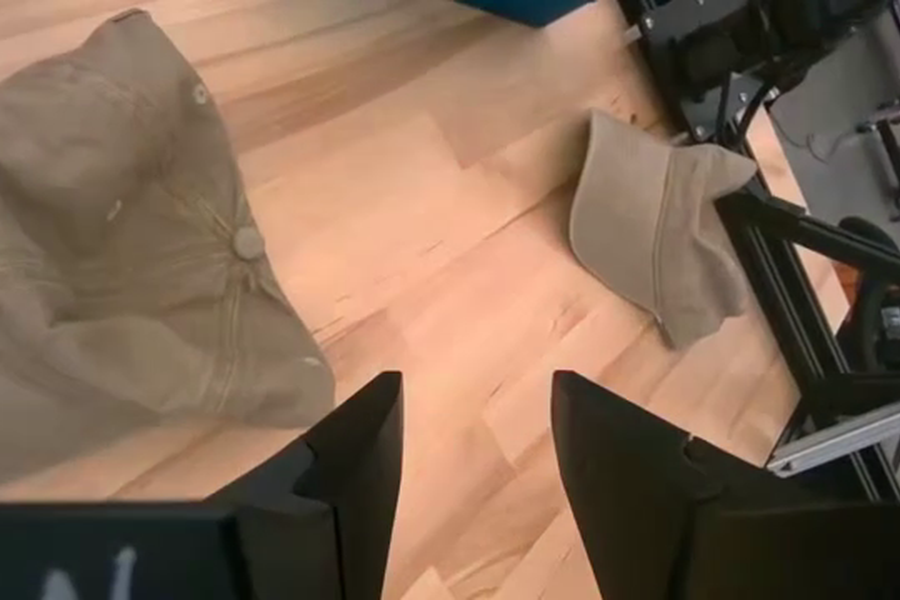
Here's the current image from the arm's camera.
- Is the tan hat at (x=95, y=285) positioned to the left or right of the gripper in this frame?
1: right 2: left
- 2
